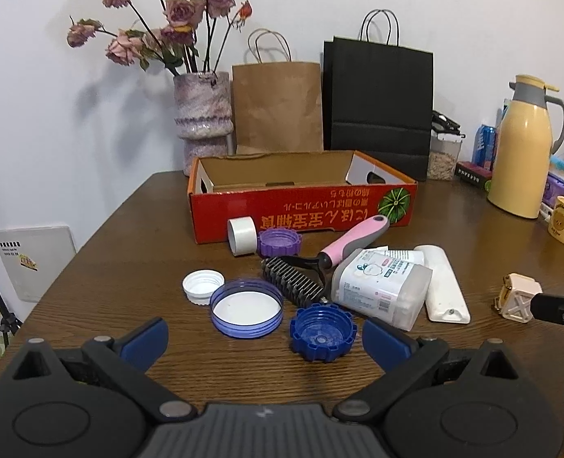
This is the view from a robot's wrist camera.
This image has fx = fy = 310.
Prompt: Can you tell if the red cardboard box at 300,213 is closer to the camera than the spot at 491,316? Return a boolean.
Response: False

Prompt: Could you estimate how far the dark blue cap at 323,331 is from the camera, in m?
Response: 0.241 m.

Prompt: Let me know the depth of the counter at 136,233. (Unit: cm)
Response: 42.3 cm.

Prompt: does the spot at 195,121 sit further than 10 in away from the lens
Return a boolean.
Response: True

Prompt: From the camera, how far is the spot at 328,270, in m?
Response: 0.331 m.

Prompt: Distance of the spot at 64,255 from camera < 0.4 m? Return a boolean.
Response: False

